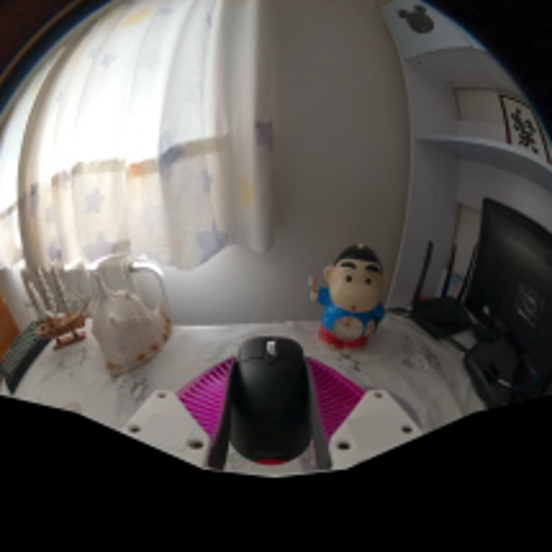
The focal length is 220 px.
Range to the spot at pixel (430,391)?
330 millimeters
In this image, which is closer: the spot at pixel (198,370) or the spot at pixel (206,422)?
The spot at pixel (206,422)
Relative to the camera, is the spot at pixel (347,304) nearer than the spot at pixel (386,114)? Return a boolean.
True
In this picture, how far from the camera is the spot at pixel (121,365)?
355 millimeters
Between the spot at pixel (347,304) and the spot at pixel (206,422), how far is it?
358 millimeters
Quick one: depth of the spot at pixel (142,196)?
504 millimeters
